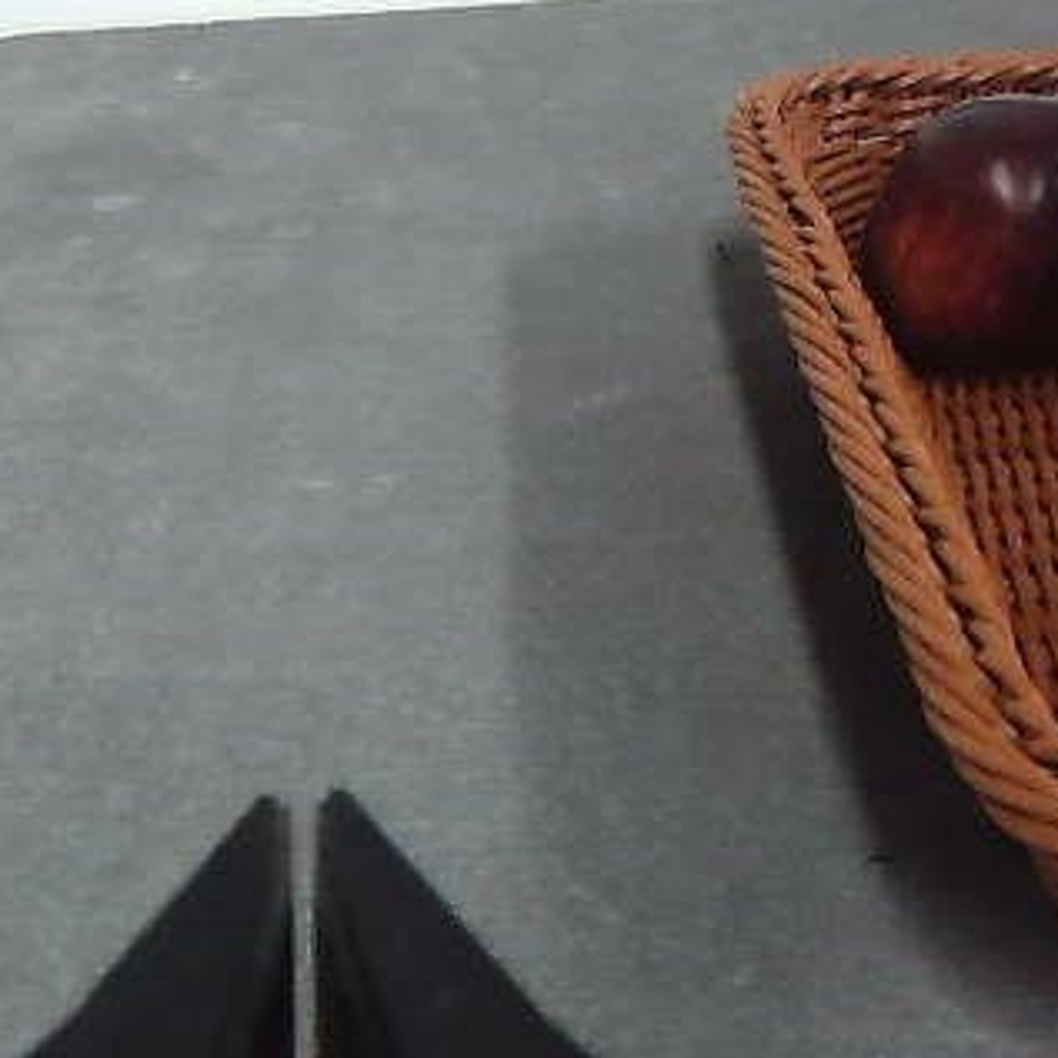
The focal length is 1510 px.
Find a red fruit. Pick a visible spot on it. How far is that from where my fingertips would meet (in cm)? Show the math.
Where the fingertips would meet: pixel (317, 840), depth ≈ 12.3 cm
Red fruit: pixel (1002, 258), depth ≈ 34.1 cm
Ahead = object depth − fingertip depth = 34.1 − 12.3 = 21.8 cm
Right of the fingertips ≈ 15.5 cm
Down from the fingertips ≈ -7.8 cm
Distance = √(ahead² + right² + down²) = √(21.8² + 15.5² + (-7.8)²) = 27.9 cm
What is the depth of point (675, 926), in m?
0.255
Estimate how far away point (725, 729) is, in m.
0.293
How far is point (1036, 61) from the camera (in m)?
0.402
